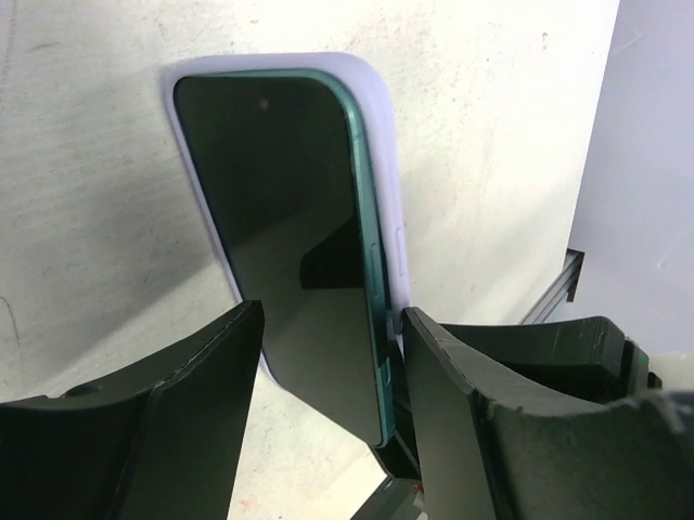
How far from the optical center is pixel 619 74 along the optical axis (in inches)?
19.44

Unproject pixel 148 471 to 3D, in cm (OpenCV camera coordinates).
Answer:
(-3.1, 3.3, 6.7)

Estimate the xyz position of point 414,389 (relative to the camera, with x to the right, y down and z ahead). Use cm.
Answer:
(2.0, 3.6, 12.3)

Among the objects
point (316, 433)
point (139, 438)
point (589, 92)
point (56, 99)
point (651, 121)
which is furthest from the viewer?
point (651, 121)

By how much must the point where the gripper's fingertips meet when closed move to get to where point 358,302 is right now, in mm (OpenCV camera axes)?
(9, -5, -16)

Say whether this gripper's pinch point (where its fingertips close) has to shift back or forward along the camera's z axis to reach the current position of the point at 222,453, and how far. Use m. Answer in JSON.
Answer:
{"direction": "back", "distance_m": 0.044}

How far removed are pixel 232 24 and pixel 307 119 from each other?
6.8cm

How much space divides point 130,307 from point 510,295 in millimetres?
406

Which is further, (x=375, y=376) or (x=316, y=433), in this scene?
(x=316, y=433)

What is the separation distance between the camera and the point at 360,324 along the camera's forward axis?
0.455ft

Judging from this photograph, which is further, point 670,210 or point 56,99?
point 670,210

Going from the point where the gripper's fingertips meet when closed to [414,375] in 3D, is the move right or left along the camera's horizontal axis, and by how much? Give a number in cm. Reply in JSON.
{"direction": "right", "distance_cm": 2.5}

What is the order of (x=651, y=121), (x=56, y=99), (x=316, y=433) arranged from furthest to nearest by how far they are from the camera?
(x=651, y=121) → (x=316, y=433) → (x=56, y=99)

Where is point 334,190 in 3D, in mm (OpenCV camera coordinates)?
(-3, -20, 113)

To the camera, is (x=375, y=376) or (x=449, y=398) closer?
(x=449, y=398)

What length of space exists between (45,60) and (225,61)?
0.052 meters

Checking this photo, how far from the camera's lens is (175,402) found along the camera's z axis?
7.6cm

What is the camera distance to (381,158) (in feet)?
0.355

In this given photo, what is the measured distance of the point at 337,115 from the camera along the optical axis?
10.0 cm

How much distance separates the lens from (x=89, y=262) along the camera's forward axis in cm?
13.6

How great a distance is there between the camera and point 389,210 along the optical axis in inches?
4.70

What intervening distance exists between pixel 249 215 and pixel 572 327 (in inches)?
4.75

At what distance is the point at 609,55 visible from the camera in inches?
19.36

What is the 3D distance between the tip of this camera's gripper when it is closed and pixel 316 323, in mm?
9

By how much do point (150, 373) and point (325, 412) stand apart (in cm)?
11.9

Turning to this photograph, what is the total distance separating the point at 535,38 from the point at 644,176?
1.053ft

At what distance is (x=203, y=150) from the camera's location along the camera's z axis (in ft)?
0.461
